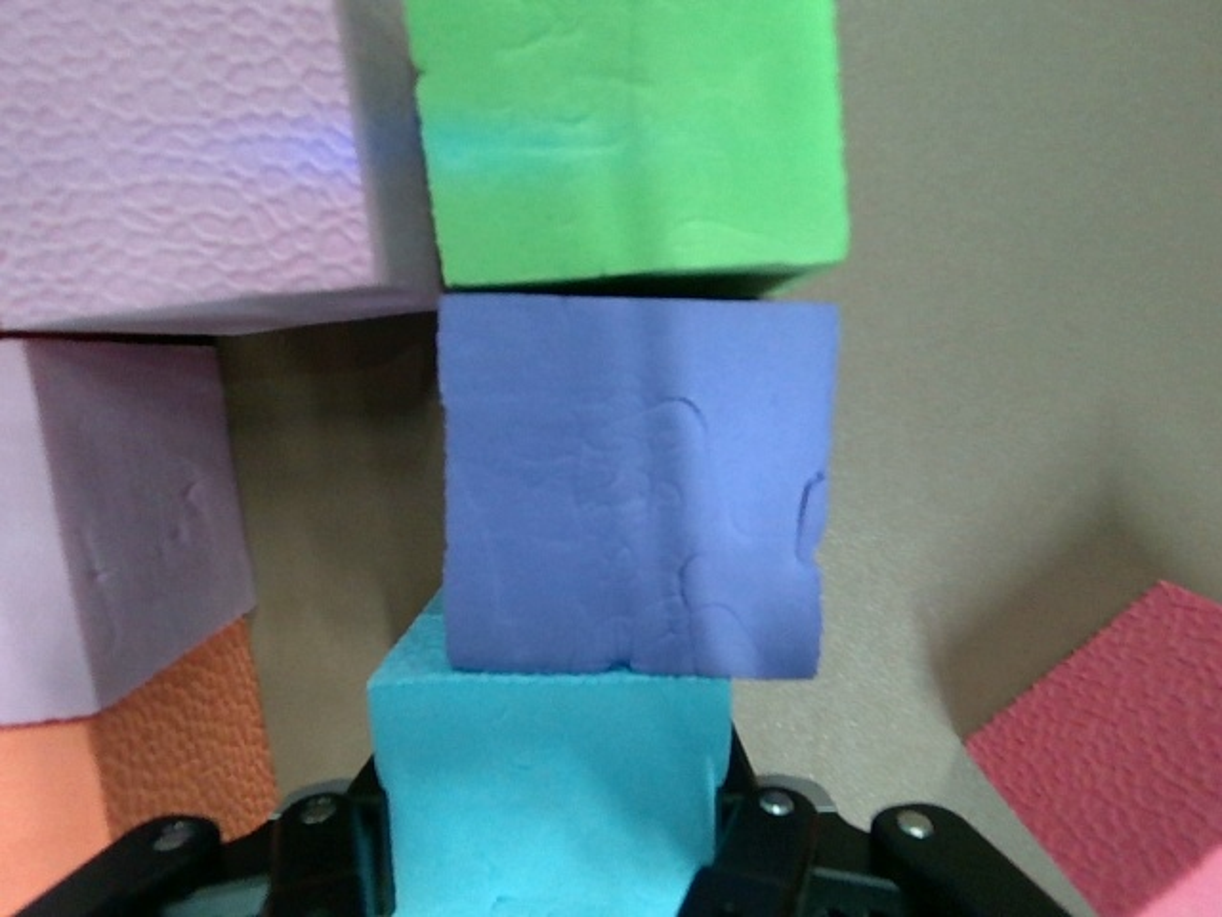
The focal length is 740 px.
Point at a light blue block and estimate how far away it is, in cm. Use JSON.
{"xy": [554, 784], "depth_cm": 11.8}
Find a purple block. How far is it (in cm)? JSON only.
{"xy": [642, 495], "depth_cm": 11.0}
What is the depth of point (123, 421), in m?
0.135
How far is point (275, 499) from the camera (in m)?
0.174
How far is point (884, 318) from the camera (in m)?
0.164
